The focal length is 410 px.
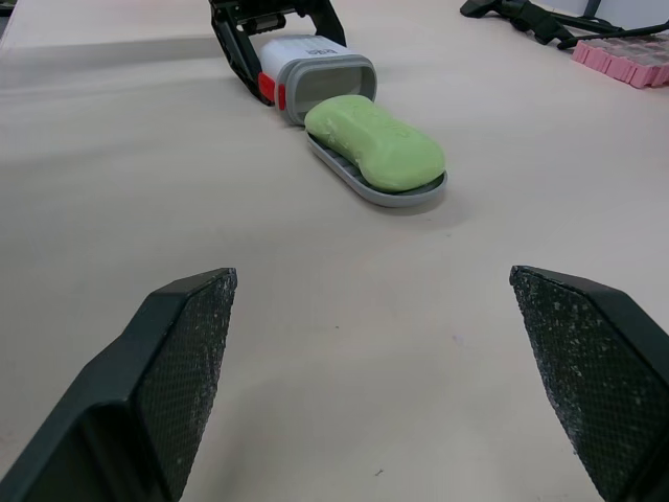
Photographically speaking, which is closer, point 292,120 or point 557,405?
point 557,405

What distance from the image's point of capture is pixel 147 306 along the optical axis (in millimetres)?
72

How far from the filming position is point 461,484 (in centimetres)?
11.0

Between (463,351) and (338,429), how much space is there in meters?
0.053

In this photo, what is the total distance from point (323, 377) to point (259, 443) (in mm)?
30

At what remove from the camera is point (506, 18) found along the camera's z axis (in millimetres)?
568

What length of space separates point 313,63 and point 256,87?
0.058 m

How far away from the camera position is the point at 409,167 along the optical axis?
8.01 inches

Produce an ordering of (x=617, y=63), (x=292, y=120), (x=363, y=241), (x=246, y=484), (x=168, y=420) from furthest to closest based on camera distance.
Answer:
(x=617, y=63), (x=292, y=120), (x=363, y=241), (x=246, y=484), (x=168, y=420)

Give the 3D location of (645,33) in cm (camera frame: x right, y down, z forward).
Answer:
(34.5, -24.2, 45.0)

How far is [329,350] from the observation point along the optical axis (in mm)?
144

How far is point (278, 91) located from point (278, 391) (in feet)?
0.649

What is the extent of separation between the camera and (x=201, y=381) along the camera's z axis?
7.9 centimetres

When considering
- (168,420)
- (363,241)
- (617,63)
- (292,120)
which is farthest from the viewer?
(617,63)

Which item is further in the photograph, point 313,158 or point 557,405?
point 313,158

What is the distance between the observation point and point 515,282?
10.4 centimetres

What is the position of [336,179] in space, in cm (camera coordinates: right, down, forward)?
(0.0, -4.1, 23.2)

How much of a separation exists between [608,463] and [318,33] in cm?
34.0

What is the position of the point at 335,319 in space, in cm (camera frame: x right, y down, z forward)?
(0.0, 2.6, 15.6)

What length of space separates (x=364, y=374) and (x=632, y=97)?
39.4cm

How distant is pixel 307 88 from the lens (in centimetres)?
26.3

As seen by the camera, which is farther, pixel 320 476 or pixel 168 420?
pixel 320 476

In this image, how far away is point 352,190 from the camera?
22.5 centimetres
